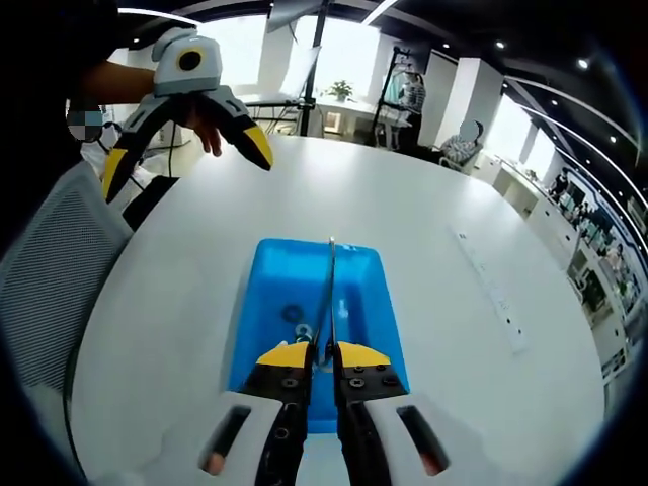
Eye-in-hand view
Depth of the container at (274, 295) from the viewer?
about 219 mm
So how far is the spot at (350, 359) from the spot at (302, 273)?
about 151 mm
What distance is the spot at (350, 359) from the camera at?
about 88 mm
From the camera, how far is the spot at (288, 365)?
about 81 mm
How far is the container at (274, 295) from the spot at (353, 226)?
about 173 mm
